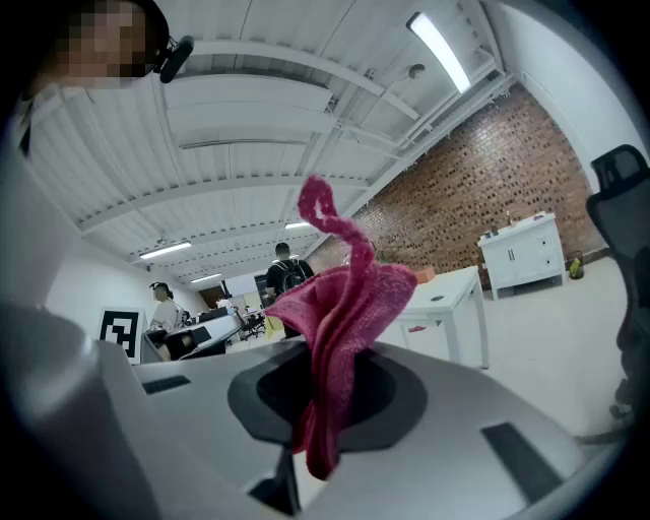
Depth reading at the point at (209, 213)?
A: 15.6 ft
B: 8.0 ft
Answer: B
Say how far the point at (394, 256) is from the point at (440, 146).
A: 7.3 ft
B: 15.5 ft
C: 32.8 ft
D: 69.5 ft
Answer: A
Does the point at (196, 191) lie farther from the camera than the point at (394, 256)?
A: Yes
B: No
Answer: B
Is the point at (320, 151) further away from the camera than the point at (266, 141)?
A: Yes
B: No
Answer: A
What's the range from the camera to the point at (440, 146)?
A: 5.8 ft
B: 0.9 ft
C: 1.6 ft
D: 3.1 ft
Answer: A
